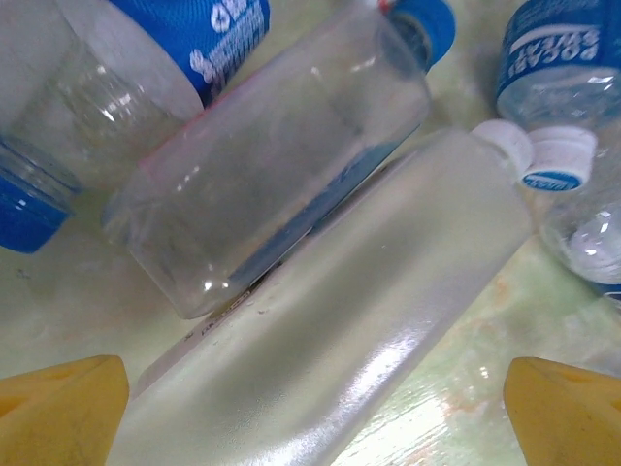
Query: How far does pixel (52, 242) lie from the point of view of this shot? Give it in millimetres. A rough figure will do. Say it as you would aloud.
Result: one hundred forty-one millimetres
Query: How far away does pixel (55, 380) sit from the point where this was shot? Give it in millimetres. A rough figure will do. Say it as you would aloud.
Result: seventy-five millimetres
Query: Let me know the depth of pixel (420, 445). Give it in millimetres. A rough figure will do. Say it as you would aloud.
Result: one hundred eighty millimetres
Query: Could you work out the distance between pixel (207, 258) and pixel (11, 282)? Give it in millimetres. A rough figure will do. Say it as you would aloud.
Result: eighty-three millimetres
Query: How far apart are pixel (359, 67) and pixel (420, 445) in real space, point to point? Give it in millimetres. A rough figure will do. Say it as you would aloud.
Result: one hundred seventy millimetres
